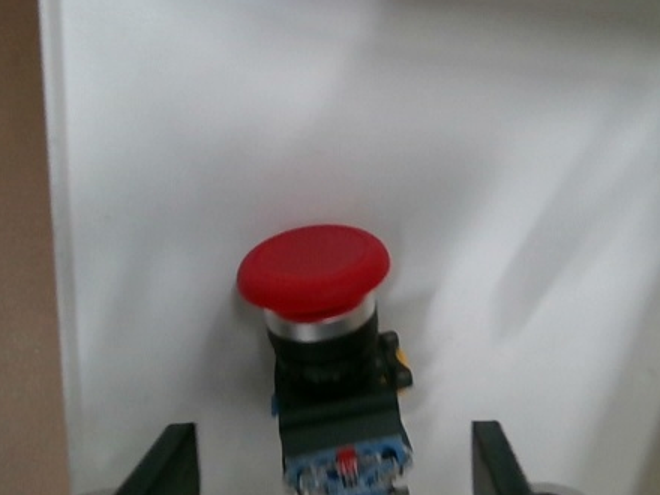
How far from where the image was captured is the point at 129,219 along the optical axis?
15.5 centimetres

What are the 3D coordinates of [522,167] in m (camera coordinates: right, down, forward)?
(0.056, -0.024, 0.166)

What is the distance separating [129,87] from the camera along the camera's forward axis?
0.460 feet

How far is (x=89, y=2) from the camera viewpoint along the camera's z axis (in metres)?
0.130

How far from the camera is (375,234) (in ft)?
0.556

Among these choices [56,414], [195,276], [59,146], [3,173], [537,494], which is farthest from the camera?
[56,414]

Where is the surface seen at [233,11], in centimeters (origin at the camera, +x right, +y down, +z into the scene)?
(-2.3, -5.6, 13.8)

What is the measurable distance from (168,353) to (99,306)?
0.025m

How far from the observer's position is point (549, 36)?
0.151 meters

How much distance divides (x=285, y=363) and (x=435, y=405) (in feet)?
0.210

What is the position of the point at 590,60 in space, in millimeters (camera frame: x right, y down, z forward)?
(72, -52, 155)

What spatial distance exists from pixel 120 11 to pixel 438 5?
7.6 centimetres

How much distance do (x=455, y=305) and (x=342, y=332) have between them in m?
0.047

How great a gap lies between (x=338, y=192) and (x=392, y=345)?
1.89 inches

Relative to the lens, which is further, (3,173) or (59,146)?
(3,173)

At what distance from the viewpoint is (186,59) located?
0.462 ft

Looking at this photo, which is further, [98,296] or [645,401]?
[645,401]

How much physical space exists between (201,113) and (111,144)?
0.075 ft

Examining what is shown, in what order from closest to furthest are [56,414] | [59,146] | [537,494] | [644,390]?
1. [537,494]
2. [59,146]
3. [644,390]
4. [56,414]

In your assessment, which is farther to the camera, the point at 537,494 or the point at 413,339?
the point at 413,339

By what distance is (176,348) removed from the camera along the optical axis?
0.577ft

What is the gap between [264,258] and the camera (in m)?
0.157

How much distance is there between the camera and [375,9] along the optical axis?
0.143 m
